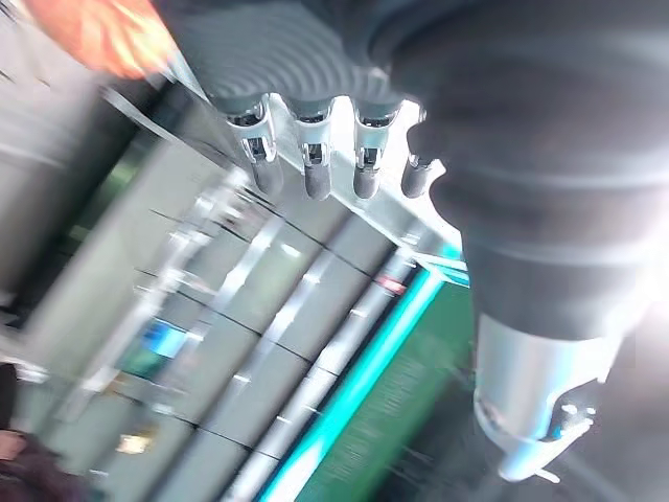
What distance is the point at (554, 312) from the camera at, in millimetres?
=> 67
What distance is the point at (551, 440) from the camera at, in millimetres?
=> 84
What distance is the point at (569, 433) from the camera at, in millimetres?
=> 82
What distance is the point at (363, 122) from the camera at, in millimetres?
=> 130
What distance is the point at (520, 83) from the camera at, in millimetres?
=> 42
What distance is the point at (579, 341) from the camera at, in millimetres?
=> 69
